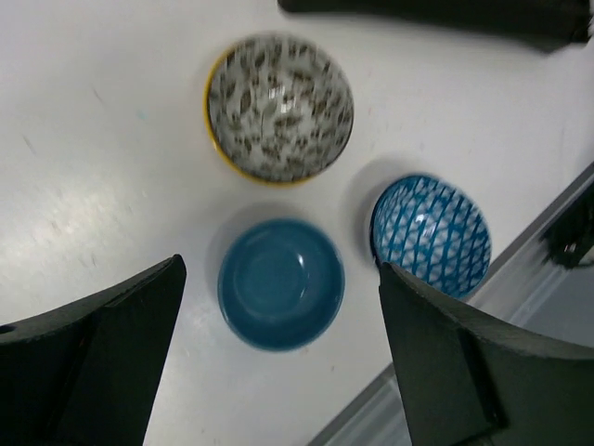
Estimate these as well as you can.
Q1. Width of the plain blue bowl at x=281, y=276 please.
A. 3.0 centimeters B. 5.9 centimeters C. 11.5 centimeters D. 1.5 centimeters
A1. C. 11.5 centimeters

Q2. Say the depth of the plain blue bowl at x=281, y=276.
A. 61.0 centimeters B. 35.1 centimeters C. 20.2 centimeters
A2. B. 35.1 centimeters

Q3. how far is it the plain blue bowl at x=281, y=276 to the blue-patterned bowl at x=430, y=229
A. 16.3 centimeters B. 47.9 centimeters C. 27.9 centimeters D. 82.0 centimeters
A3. A. 16.3 centimeters

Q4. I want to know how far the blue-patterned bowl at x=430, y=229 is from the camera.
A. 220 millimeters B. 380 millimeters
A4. B. 380 millimeters

